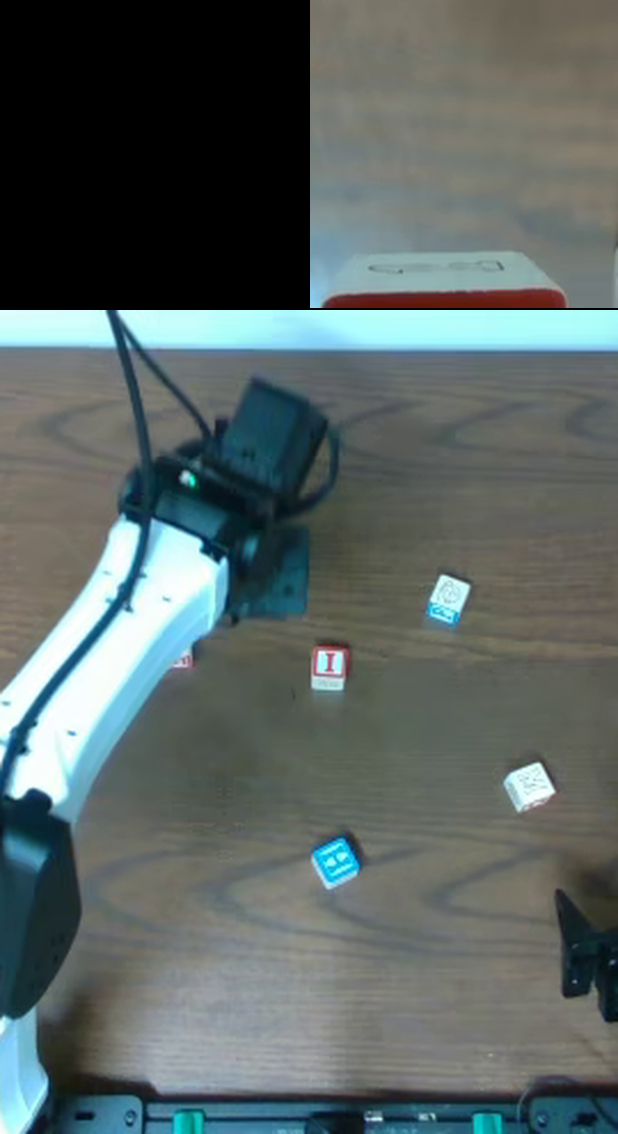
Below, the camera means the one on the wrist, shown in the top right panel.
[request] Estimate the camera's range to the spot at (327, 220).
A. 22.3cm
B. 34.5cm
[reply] A.
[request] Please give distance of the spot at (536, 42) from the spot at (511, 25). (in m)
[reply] 0.010m
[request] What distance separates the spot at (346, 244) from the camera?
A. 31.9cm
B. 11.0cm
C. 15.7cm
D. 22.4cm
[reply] D.
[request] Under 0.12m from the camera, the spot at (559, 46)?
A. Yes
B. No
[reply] B.
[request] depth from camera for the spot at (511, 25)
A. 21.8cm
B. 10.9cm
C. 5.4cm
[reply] A.
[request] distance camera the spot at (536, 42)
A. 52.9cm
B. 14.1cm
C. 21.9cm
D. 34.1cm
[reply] C.
